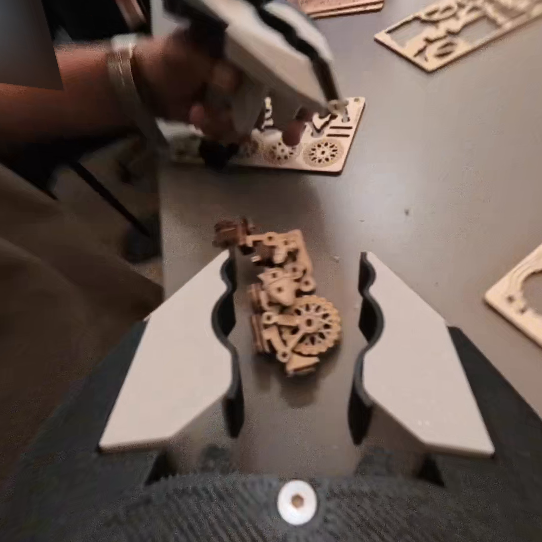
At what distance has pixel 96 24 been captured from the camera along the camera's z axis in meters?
0.969

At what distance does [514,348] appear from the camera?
0.512ft

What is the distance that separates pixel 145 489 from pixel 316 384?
5.24 inches

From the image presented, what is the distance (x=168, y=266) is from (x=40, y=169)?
0.625 feet

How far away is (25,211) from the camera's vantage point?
9.24 inches

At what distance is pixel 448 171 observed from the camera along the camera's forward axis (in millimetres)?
224

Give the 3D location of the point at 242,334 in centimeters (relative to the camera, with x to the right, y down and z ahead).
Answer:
(-1.7, 4.1, 20.5)

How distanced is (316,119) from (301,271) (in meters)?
0.168

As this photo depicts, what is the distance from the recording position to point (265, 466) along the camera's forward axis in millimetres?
162

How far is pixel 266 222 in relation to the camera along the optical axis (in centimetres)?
24.6

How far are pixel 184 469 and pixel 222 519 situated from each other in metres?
0.022

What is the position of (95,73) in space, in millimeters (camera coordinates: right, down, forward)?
(-134, -152, 269)

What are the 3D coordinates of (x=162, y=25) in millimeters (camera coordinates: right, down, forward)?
(-157, -363, 508)

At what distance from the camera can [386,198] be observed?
22.7 cm

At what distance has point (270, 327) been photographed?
178mm

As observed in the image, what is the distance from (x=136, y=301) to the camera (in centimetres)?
24.6

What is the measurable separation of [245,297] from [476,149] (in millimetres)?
200

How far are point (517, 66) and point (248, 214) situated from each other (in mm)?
257
